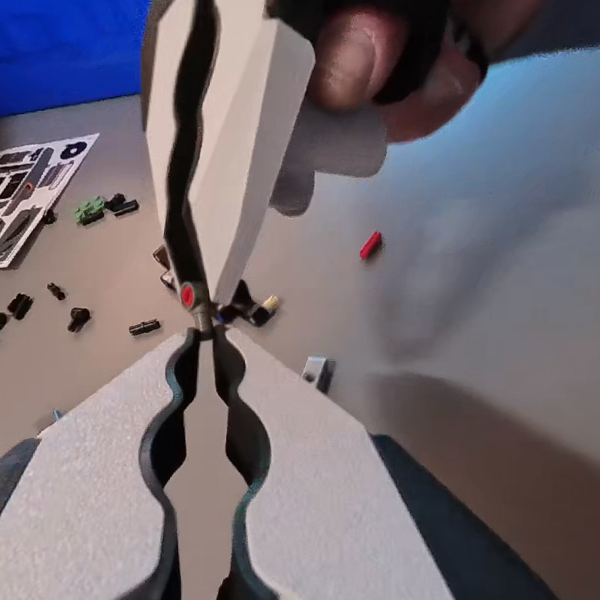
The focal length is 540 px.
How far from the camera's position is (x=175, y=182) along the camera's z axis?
15.5 centimetres

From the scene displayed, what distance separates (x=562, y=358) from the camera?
0.724 ft

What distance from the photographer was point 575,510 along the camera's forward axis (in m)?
0.182

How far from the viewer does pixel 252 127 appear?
136mm

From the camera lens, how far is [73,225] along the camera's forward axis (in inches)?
14.47

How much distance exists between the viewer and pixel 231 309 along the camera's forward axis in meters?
0.267
